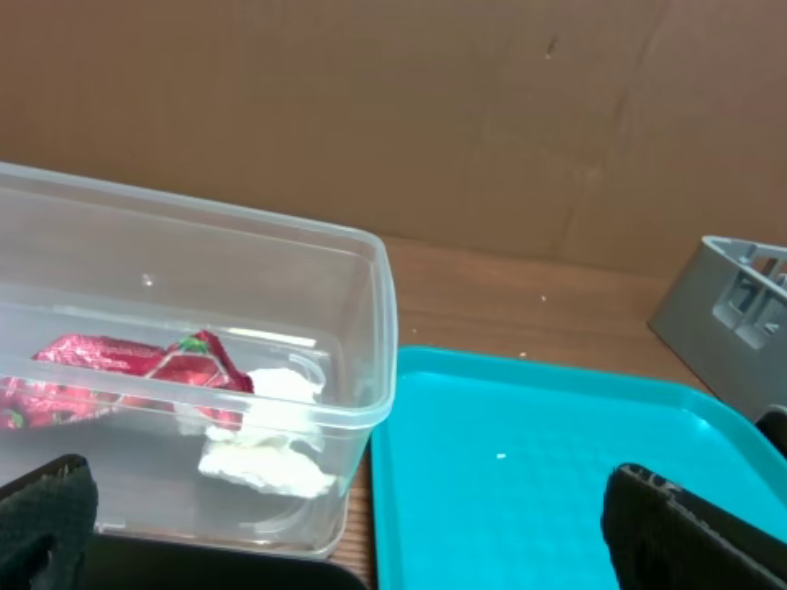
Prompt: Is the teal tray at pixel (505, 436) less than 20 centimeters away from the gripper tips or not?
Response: no

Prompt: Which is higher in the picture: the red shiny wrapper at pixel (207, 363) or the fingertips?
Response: the red shiny wrapper at pixel (207, 363)

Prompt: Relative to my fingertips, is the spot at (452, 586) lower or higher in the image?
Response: lower

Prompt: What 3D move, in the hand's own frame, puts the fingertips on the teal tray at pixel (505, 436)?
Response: 10.6 centimeters right, 17.5 centimeters down and 21.5 centimeters forward

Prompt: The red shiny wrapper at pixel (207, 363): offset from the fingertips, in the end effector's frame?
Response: 7.4 centimeters left, 7.8 centimeters down and 15.9 centimeters forward

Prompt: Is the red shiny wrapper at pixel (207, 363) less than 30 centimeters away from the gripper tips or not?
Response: yes

